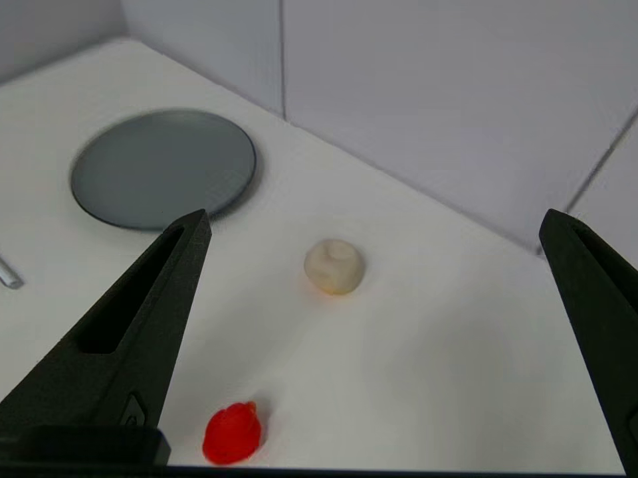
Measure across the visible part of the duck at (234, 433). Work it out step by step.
Physical span ~ 4.8 cm
Endpoints: (202, 443), (261, 425)
Span in the image = sqrt((261 - 202)**2 + (443 - 425)**2) = 62 px
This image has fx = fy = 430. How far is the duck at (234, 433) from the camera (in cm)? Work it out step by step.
Distance = focal length * physical span / span in the image = 430 * 4.8 / 62 = 33.3 cm
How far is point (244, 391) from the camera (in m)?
0.395
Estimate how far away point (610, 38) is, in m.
0.357
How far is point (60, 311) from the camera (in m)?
0.434
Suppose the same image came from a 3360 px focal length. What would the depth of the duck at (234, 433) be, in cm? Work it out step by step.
Distance = focal length * physical span / span in the image = 3360 * 4.8 / 62 = 260.1 cm
